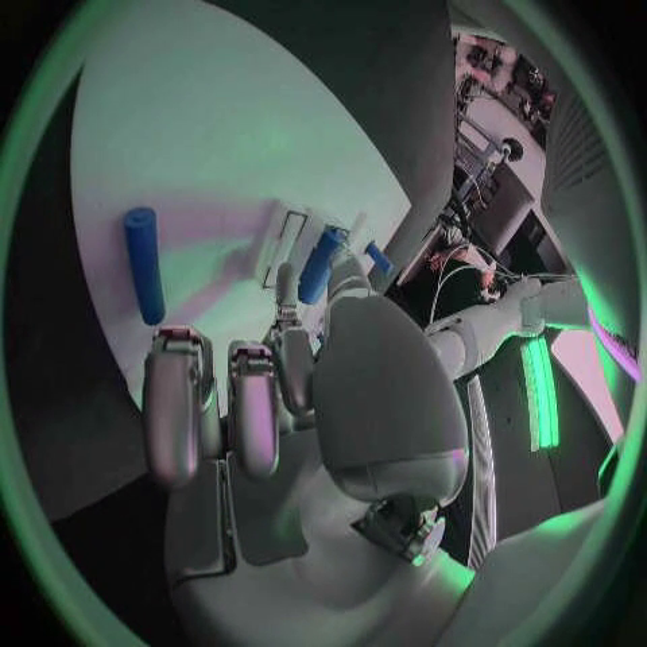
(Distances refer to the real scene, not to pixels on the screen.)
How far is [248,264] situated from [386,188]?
0.173 metres

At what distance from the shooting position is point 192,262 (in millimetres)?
90

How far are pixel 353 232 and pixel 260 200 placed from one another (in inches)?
5.10

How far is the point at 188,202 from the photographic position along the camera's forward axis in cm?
6.8

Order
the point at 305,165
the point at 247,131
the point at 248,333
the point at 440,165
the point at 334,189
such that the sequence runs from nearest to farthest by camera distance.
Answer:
the point at 247,131 → the point at 305,165 → the point at 334,189 → the point at 248,333 → the point at 440,165

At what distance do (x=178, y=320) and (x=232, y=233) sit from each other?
0.204 feet

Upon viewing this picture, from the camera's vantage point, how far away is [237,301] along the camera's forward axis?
14.3 centimetres

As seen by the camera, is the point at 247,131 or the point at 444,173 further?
the point at 444,173

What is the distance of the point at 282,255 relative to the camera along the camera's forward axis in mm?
129

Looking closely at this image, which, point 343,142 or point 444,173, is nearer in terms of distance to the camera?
point 343,142

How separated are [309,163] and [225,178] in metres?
0.056

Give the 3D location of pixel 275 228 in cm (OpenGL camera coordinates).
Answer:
(-2.9, 5.1, -11.4)

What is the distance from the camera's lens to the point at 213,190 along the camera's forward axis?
0.245ft

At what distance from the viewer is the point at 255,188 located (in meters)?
0.091

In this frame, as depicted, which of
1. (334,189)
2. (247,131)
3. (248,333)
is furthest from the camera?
(248,333)

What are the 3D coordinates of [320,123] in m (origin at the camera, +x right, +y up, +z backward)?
(0.001, 0.099, -0.086)

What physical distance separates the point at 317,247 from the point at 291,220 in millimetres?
37

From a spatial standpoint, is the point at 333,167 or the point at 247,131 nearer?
the point at 247,131

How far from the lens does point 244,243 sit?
111mm

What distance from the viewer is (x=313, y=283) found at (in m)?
0.161

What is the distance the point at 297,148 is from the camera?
0.090m

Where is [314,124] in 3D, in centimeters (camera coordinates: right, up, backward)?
(-0.2, 9.6, -8.5)
